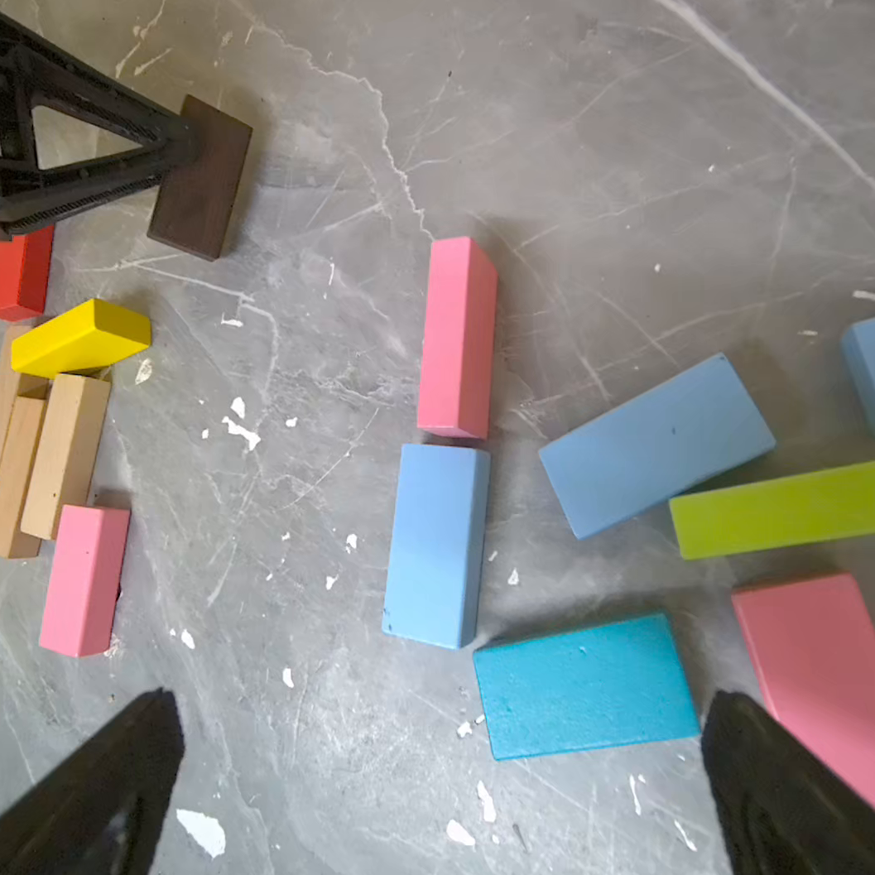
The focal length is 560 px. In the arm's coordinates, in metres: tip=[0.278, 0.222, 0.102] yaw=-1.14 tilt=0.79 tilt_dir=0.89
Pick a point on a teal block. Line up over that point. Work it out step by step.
Teal block: at (586, 687)
Spot straight below the gripper: (541, 649)
Offset right in the image ≈ 0.012 m
Offset up in the image ≈ -0.009 m
Image right, in the arm's axes = (cos(yaw), sin(yaw)) = (cos(-1.14), sin(-1.14)) = (0.418, -0.909)
Image up, in the arm's axes = (-sin(yaw), cos(yaw)) = (0.909, 0.418)
Move = offset right × image right + offset up × image up = 0.012 × (0.418, -0.909) + (-0.009) × (0.909, 0.418) = (-0.003, -0.015) m
Target = tip + move = (0.278, 0.222) + (-0.003, -0.015) = (0.275, 0.207) m
Length of the move = √((-0.003)² + (-0.015)²) = 0.015 m
Lined up to begin with (within 0.02 m)? 0.015 < 0.02, so yes
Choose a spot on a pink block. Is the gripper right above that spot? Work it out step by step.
Pink block: at (86, 579)
Spot straight below the gripper: (541, 649)
Offset right in the image ≈ -0.204 m
Offset up in the image ≈ 0.011 m
Image right, in the arm's axes = (cos(yaw), sin(yaw)) = (cos(-1.14), sin(-1.14)) = (0.418, -0.909)
Image up, in the arm's axes = (-sin(yaw), cos(yaw)) = (0.909, 0.418)
Move = offset right × image right + offset up × image up = -0.204 × (0.418, -0.909) + 0.011 × (0.909, 0.418) = (-0.075, 0.190) m
Target = tip + move = (0.278, 0.222) + (-0.075, 0.190) = (0.203, 0.412) m
Length of the move = √((-0.075)² + 0.190²) = 0.204 m
Lined up (within 0.02 m)? 0.204 ≥ 0.02, so no
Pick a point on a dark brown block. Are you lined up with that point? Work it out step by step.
Dark brown block: at (202, 179)
Spot straight below the gripper: (541, 649)
Offset right in the image ≈ -0.150 m
Offset up in the image ≈ 0.180 m
Image right, in the arm's axes = (cos(yaw), sin(yaw)) = (cos(-1.14), sin(-1.14)) = (0.418, -0.909)
Image up, in the arm's axes = (-sin(yaw), cos(yaw)) = (0.909, 0.418)
Move = offset right × image right + offset up × image up = -0.150 × (0.418, -0.909) + 0.180 × (0.909, 0.418) = (0.101, 0.212) m
Target = tip + move = (0.278, 0.222) + (0.101, 0.212) = (0.379, 0.434) m
Length of the move = √(0.101² + 0.212²) = 0.235 m
Lined up (within 0.02 m)? 0.235 ≥ 0.02, so no
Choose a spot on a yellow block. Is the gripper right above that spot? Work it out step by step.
Yellow block: at (79, 336)
Spot straight below the gripper: (541, 649)
Offset right in the image ≈ -0.210 m
Offset up in the image ≈ 0.114 m
Image right, in the arm's axes = (cos(yaw), sin(yaw)) = (cos(-1.14), sin(-1.14)) = (0.418, -0.909)
Image up, in the arm's axes = (-sin(yaw), cos(yaw)) = (0.909, 0.418)
Move = offset right × image right + offset up × image up = -0.210 × (0.418, -0.909) + 0.114 × (0.909, 0.418) = (0.016, 0.239) m
Target = tip + move = (0.278, 0.222) + (0.016, 0.239) = (0.294, 0.461) m
Length of the move = √(0.016² + 0.239²) = 0.240 m
Lined up (within 0.02 m)? 0.240 ≥ 0.02, so no
